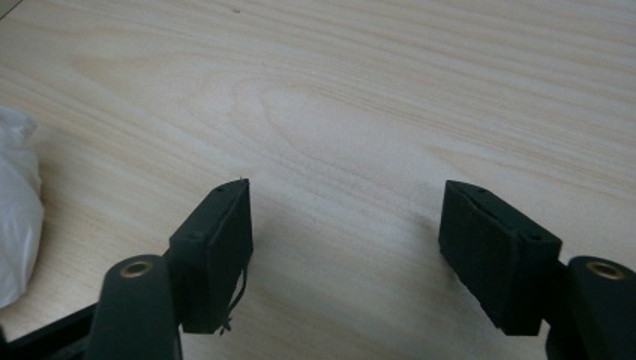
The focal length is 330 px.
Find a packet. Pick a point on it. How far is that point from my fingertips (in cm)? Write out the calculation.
Where the fingertips would meet: pixel (343, 198), depth ≈ 11.2 cm
Packet: pixel (15, 218), depth ≈ 9.7 cm
Ahead = object depth − fingertip depth = 9.7 − 11.2 = -1.5 cm
Right of the fingertips ≈ -9.9 cm
Down from the fingertips ≈ 0.5 cm
Distance = √(ahead² + right² + down²) = √((-1.5)² + (-9.9)² + 0.5²) = 10.0 cm
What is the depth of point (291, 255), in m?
0.106
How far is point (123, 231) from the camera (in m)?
0.110
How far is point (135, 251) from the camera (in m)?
0.107
